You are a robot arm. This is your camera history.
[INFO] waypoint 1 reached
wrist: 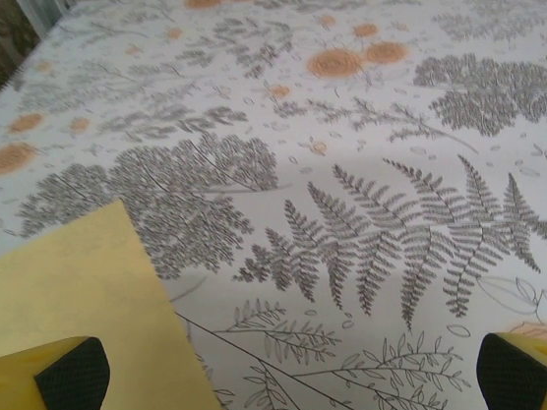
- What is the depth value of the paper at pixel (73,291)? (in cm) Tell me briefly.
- Roughly 19.3 cm from the viewpoint.
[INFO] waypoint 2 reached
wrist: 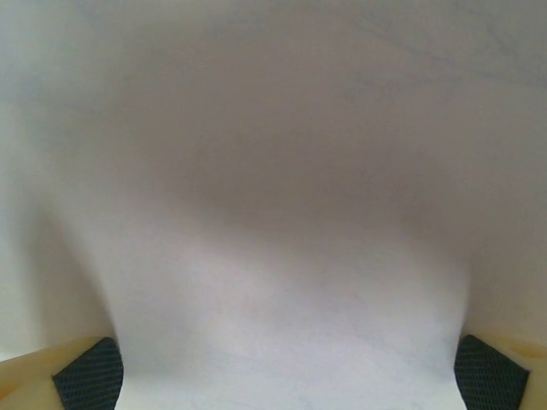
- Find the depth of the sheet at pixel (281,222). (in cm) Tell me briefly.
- 8.4 cm or so.
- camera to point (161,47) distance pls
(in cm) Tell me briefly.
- Point (161,47) sits about 7.6 cm away.
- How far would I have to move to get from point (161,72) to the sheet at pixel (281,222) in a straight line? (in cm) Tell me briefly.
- approx 3.9 cm
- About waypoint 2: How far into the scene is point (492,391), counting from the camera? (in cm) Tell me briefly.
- 7.7 cm or so.
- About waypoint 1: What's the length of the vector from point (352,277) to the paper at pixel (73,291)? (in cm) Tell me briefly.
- I'd say 13.9 cm.
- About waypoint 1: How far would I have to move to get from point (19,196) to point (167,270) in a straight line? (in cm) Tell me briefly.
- Around 12.2 cm.
